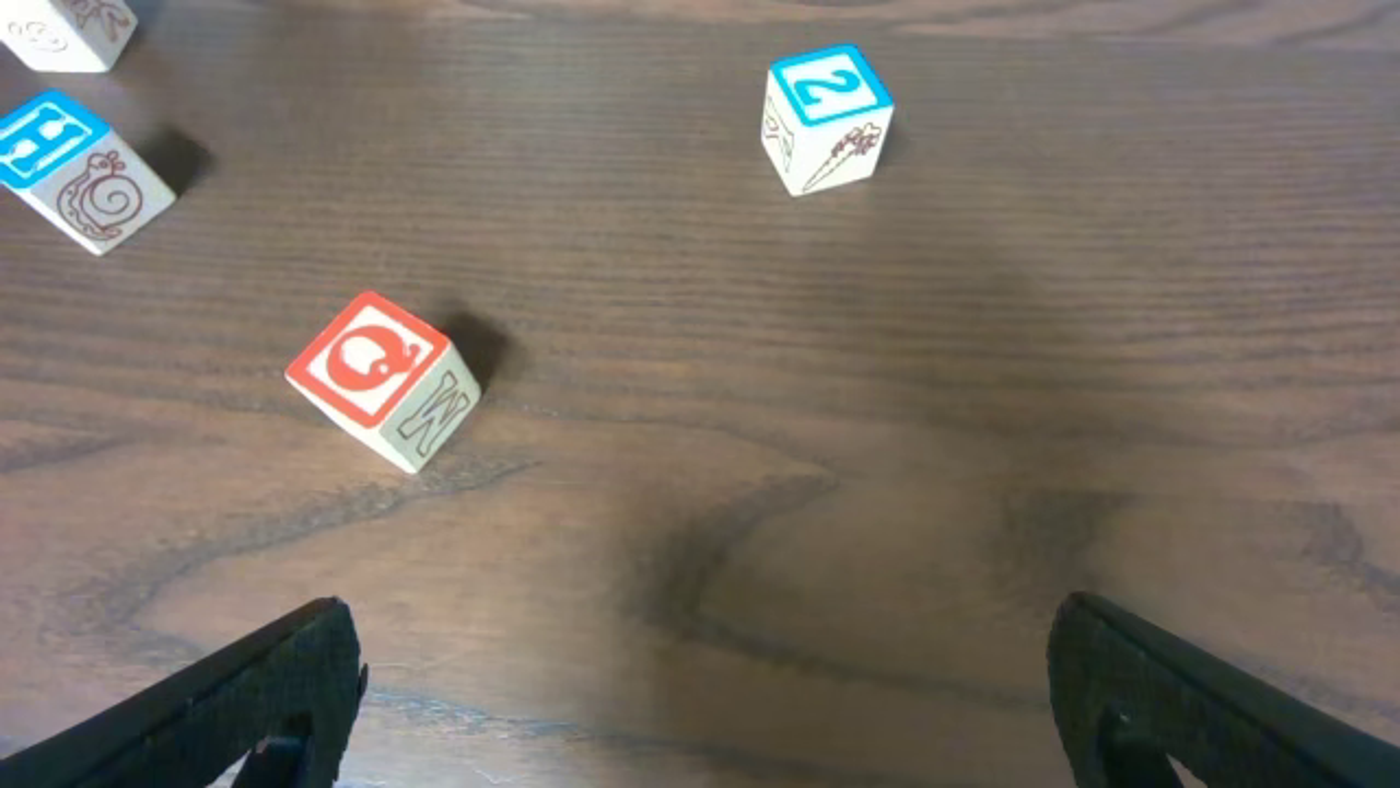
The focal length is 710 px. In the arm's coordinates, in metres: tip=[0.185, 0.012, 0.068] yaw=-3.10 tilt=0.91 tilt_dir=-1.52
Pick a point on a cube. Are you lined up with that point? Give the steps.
Cube: pixel (827, 106)
Spot straight below the gripper: (695, 700)
Gap right in the image ≈ 0.038 m
Gap up in the image ≈ 0.158 m
Image right, in the arm's axes = (cos(yaw), sin(yaw)) = (cos(-3.10), sin(-3.10)) = (-0.999, -0.042)
Image up, in the arm's axes = (-sin(yaw), cos(yaw)) = (0.042, -0.999)
Move = gap right × image right + gap up × image up = 0.038 × (-0.999, -0.042) + 0.158 × (0.042, -0.999) = (-0.031, -0.159) m
New position = tip + move = (0.185, 0.012) + (-0.031, -0.159) = (0.154, -0.147) m
Length of the move = √((-0.031)² + (-0.159)²) = 0.162 m
Lined up (within 0.02 m)? 0.162 ≥ 0.02, so no
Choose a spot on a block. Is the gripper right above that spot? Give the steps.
Block: pixel (381, 373)
Spot straight below the gripper: (695, 700)
Gap right in the image ≈ -0.076 m
Gap up in the image ≈ 0.069 m
Image right, in the arm's axes = (cos(yaw), sin(yaw)) = (cos(-3.10), sin(-3.10)) = (-0.999, -0.042)
Image up, in the arm's axes = (-sin(yaw), cos(yaw)) = (0.042, -0.999)
Move = gap right × image right + gap up × image up = -0.076 × (-0.999, -0.042) + 0.069 × (0.042, -0.999) = (0.079, -0.066) m
New position = tip + move = (0.185, 0.012) + (0.079, -0.066) = (0.264, -0.054) m
Length of the move = √(0.079² + (-0.066)²) = 0.103 m
Lined up (within 0.02 m)? 0.103 ≥ 0.02, so no
